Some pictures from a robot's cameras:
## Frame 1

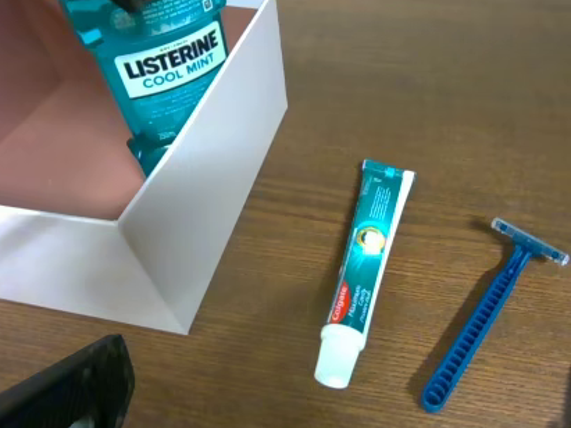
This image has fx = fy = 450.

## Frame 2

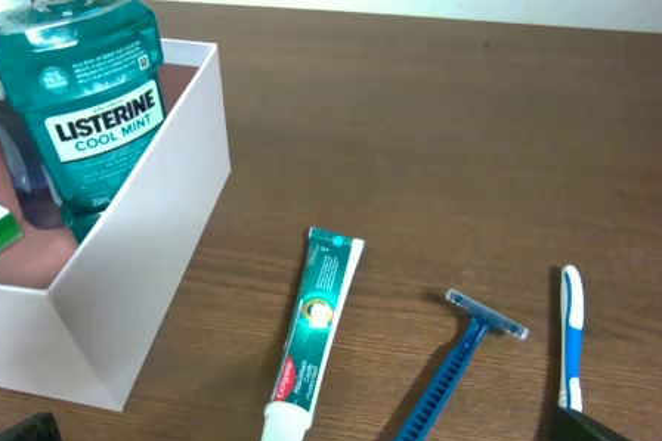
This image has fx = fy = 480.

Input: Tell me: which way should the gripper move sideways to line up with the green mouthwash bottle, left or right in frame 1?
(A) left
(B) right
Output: (A)
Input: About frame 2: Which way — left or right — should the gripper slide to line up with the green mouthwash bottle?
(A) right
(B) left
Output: (B)
